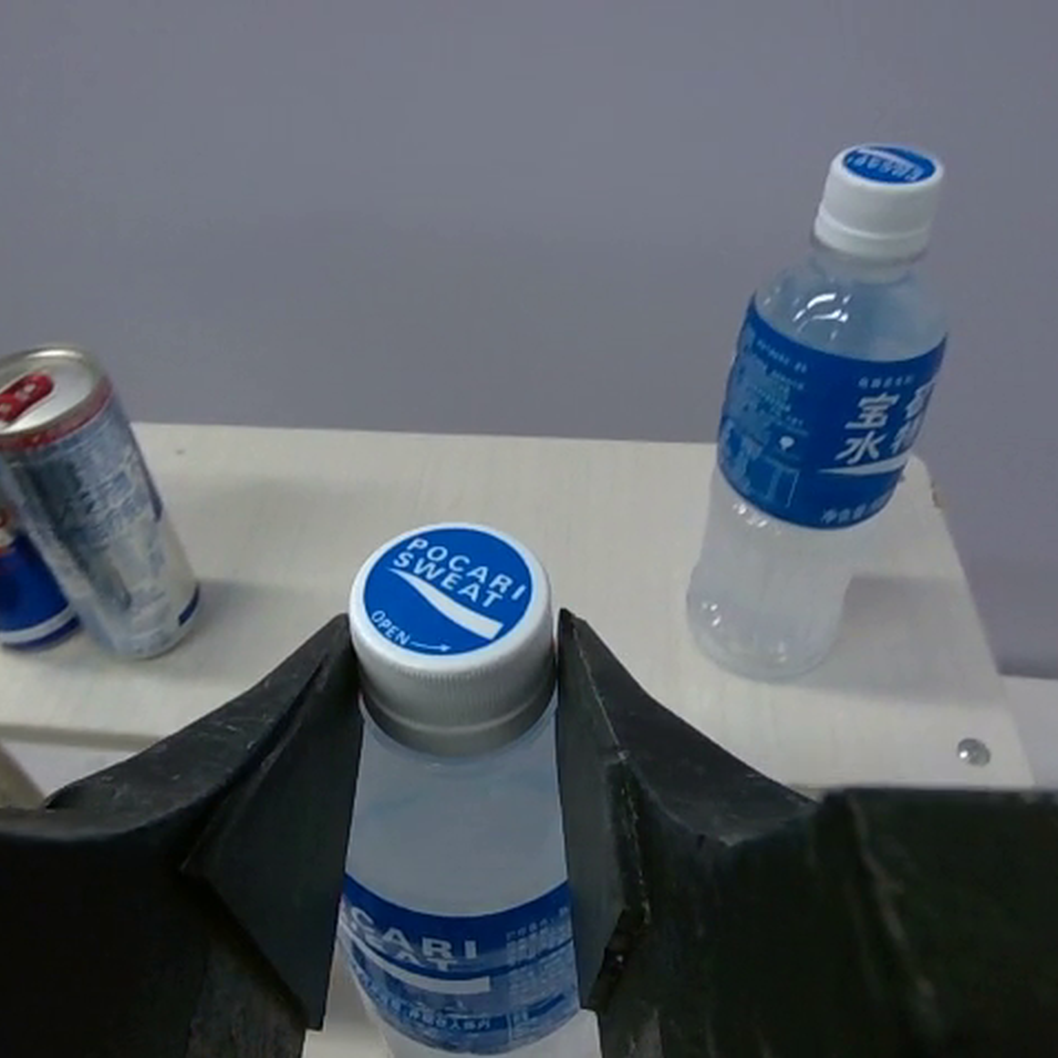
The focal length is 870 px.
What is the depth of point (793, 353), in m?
0.261
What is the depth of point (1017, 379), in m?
0.560
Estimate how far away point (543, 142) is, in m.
0.487
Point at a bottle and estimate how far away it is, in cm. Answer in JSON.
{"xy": [837, 364], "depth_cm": 25.5}
